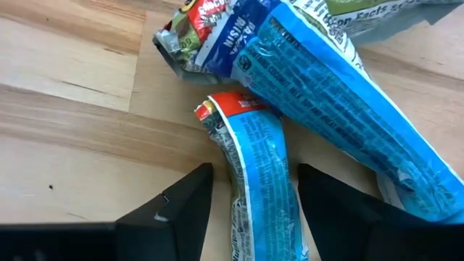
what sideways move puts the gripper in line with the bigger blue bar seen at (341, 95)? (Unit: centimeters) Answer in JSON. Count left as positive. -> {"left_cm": -2}
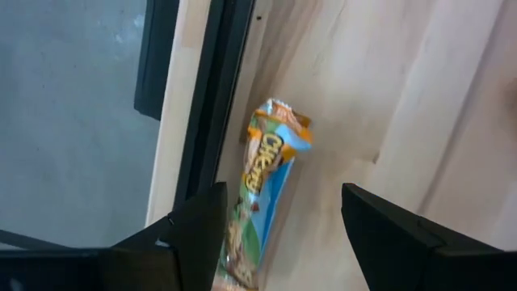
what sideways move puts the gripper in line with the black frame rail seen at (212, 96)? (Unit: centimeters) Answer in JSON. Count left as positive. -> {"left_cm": 4}
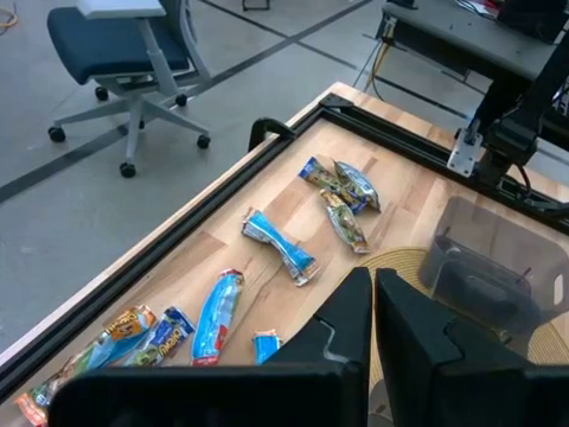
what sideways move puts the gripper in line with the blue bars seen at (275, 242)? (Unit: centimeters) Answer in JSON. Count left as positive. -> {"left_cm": 10}
